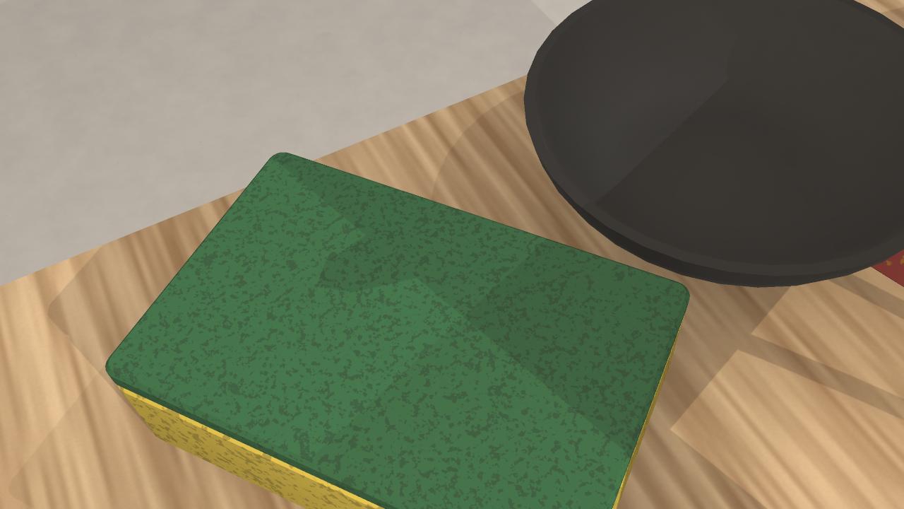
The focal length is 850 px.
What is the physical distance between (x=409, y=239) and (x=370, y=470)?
5.7 cm

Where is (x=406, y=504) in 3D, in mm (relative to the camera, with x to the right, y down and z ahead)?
(-9, 47, 159)

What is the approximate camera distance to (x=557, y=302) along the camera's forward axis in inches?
7.27

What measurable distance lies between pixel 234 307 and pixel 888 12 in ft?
0.791

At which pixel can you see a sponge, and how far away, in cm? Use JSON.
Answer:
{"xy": [400, 352], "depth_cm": 17.9}

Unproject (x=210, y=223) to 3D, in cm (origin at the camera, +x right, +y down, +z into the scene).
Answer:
(-7.1, -0.9, 24.9)

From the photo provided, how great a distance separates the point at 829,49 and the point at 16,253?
4.585 feet

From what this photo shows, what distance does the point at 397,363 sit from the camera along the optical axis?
0.178 metres

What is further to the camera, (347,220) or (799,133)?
(799,133)

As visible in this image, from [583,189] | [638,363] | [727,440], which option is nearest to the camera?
[638,363]

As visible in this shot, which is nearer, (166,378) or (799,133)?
(166,378)

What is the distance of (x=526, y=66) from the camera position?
1587 millimetres

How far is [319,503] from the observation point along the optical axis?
0.184 meters

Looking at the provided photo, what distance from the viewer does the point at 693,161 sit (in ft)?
0.811

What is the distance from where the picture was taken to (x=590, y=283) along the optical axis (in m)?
0.187

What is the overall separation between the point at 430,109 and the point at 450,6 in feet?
0.986

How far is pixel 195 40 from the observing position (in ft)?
5.535

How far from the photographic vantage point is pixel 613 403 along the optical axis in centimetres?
17.0
